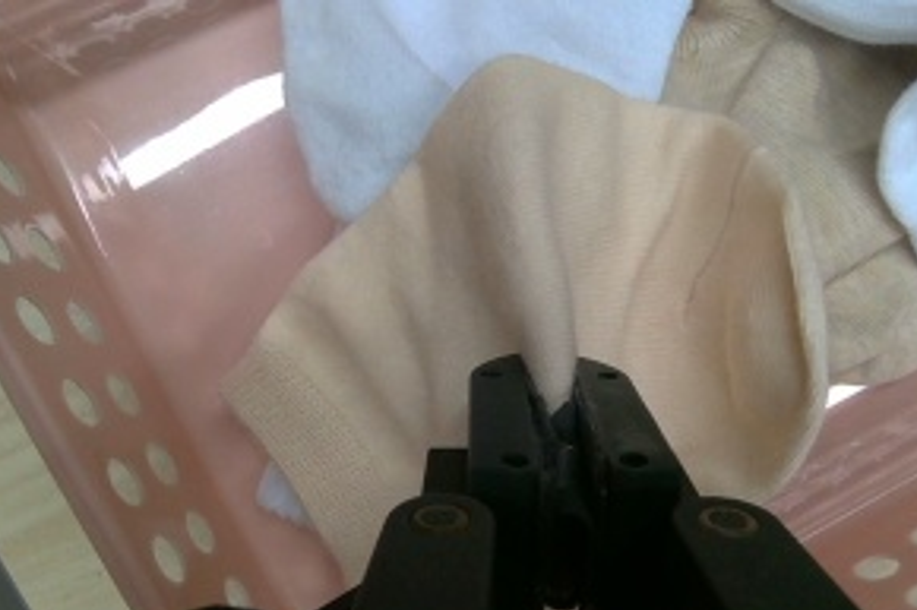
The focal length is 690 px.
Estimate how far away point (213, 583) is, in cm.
12.9
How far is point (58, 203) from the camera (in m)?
0.141
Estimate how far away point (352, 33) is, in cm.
12.8
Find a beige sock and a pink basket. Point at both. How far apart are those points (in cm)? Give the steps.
Beige sock: at (573, 235), depth ≈ 11.3 cm
Pink basket: at (58, 134), depth ≈ 14.5 cm
Offset across the image ≈ 10.9 cm
Depth offset = 14.5 - 11.3 = 3.2 cm
Distance = sqrt(offset across the image^2 + depth offset^2) = sqrt(10.9^2 + 3.2^2) = 11.4 cm
